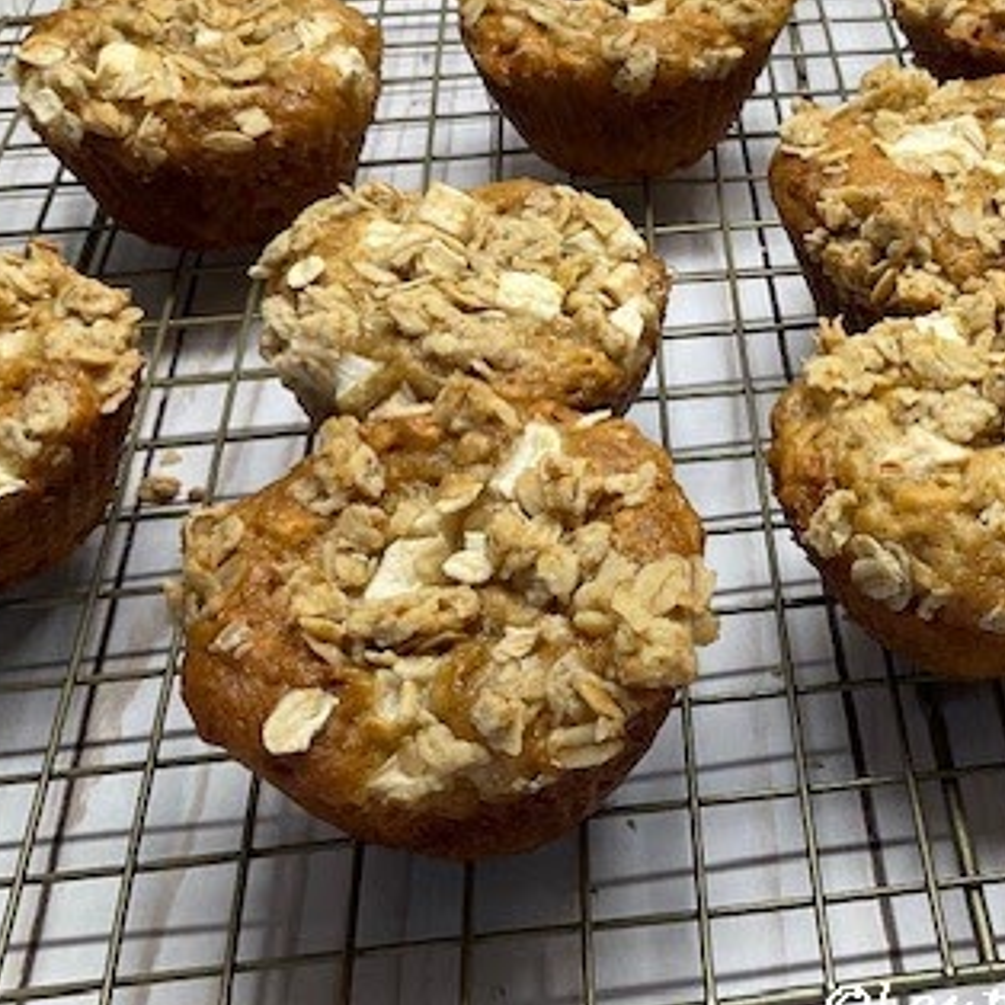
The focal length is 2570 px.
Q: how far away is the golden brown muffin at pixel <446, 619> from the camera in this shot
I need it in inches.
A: 14.8 inches.
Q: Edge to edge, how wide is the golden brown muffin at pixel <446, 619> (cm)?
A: 7.8 centimetres.
